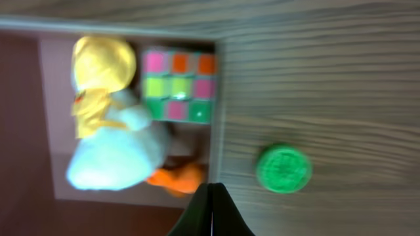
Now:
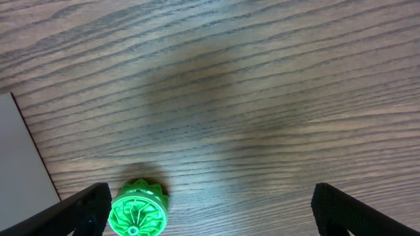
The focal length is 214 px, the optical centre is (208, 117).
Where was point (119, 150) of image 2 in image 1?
[278, 114]
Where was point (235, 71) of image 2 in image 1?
[389, 71]
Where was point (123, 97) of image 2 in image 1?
[299, 71]
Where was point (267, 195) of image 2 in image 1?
[378, 181]
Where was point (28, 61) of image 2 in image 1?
[242, 28]
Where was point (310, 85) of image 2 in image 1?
out of view
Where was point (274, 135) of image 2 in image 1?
[401, 129]
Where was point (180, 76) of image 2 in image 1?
[347, 65]
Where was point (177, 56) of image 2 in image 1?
[350, 50]
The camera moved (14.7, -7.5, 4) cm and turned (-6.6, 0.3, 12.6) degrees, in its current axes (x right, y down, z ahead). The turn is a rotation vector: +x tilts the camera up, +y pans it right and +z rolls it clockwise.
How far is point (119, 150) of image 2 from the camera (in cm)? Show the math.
Match in image 1: (278, 114)
Lens distortion: small
Corrected for the turn = (278, 114) rotated by (6.6, -0.3, -12.6) degrees = (273, 74)
Parallax in x = 273 − 119 = 154 px
Pixels from centre = 273 − 208 = 65 px
Depth = (focal length × move right − pixels from centre × move ahead) ÷ parallax = (214 × 14.7 − 65 × 4) ÷ 154 = (3145.8 − 260) ÷ 154 = 2885.8 ÷ 154 = 18.7 cm
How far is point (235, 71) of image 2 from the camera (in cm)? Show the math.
Match in image 1: (389, 71)
Lens distortion: small
Corrected for the turn = (389, 71) rotated by (6.6, -0.3, -12.6) degrees = (377, 4)
Parallax in x = 377 − 235 = 142 px
Pixels from centre = 377 − 208 = 169 px
Depth = (focal length × move right − pixels from centre × move ahead) ÷ parallax = (214 × 14.7 − 169 × 4) ÷ 142 = (3145.8 − 676) ÷ 142 = 2469.8 ÷ 142 = 17.4 cm
